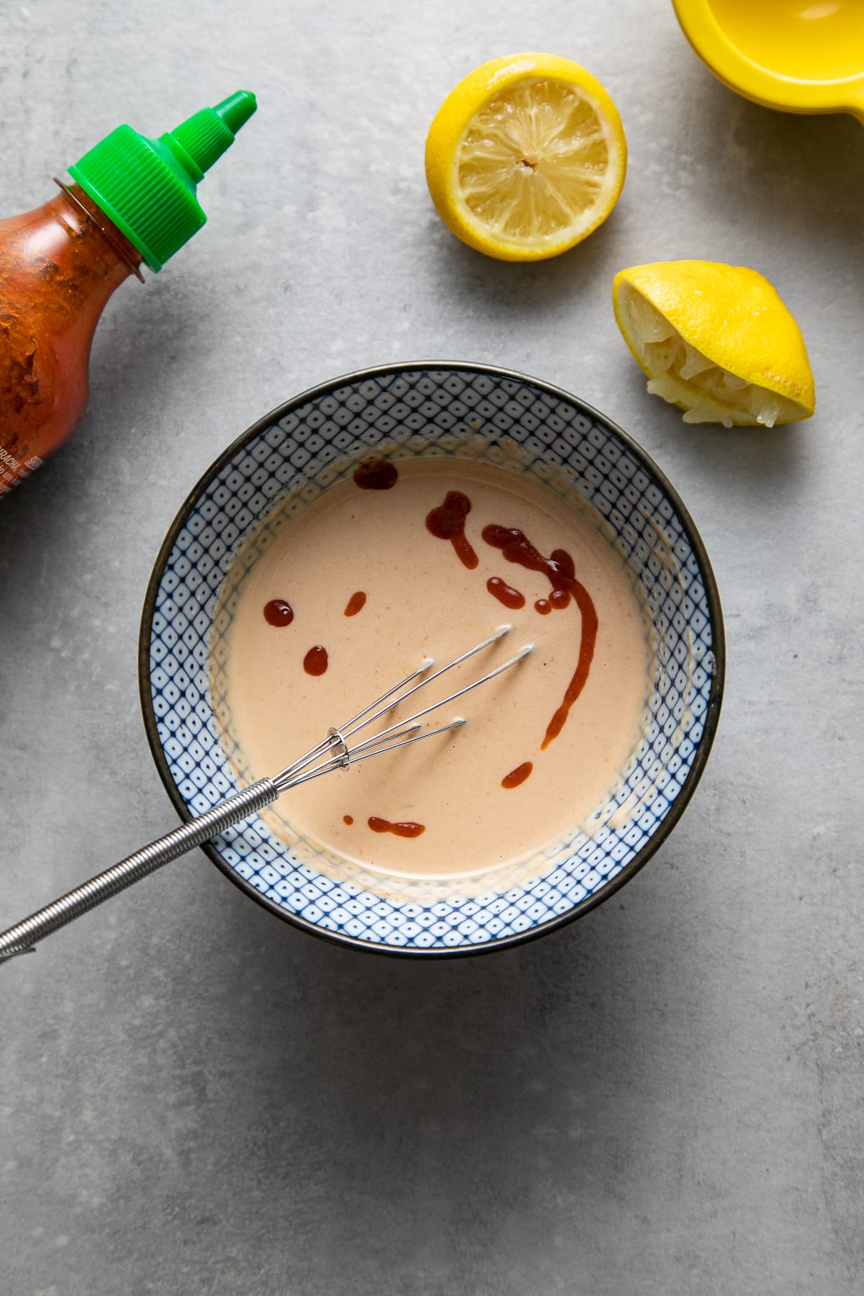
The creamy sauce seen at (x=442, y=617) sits 15 in from the camera.
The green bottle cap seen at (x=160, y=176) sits 14 in from the camera.
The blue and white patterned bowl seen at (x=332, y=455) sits 15 in from the camera.
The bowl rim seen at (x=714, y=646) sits 14 in from the camera.
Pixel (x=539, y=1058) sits 16 in from the camera.
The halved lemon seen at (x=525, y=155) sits 15 in from the camera.
